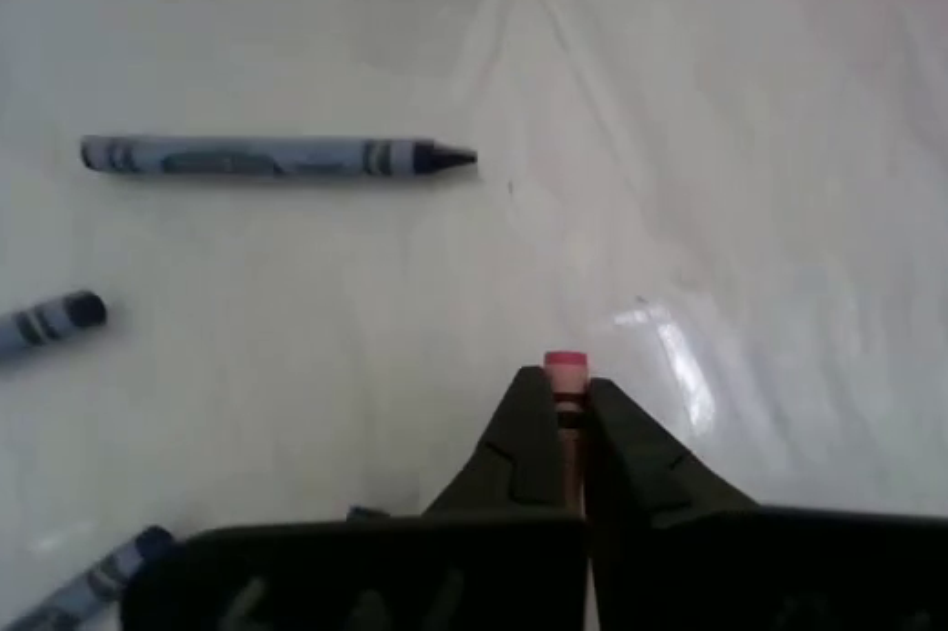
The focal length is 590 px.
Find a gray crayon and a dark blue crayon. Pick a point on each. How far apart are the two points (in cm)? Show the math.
Gray crayon: at (155, 155), depth: about 14.0 cm
Dark blue crayon: at (26, 329), depth: about 13.1 cm
Gap across the image: about 4.7 cm
Depth gap = 14.0 - 13.1 = 0.9 cm
Distance = sqrt(gap across the image^2 + depth gap^2) = sqrt(4.7^2 + 0.9^2) = 4.8 cm
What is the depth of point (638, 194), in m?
0.132
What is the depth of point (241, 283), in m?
0.134
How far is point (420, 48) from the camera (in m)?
0.149
